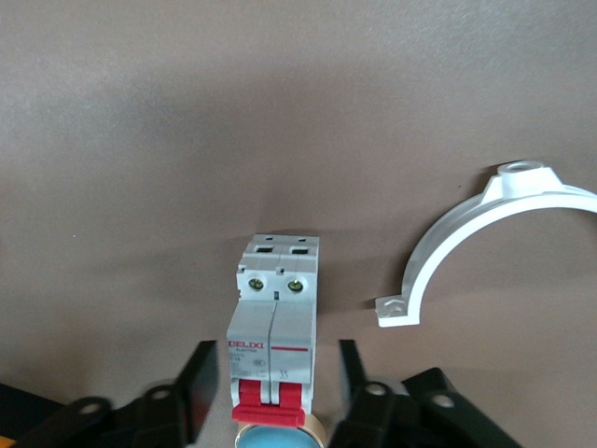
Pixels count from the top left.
**Question:** Need depth of the point at (375, 409) from the camera. [cm]
**Answer:** 10.4 cm

**Question:** Estimate the camera's range to the point at (48, 410). [cm]
**Answer:** 26.6 cm

**Question:** What depth does the camera see the point at (509, 39) at in cm?
**Answer:** 15.1 cm

**Question:** Is it the case that the point at (132, 237) is closer to the camera than the point at (234, 97)? True or false?
**Answer:** false

**Question:** Camera distance of the point at (256, 115) in cm?
**Answer:** 17.3 cm

**Question:** Distance of the point at (154, 43) from the lens in cm?
**Answer:** 16.4 cm

**Question:** distance from the point at (154, 43) to the point at (48, 410) in cm?
**Answer:** 27.1 cm

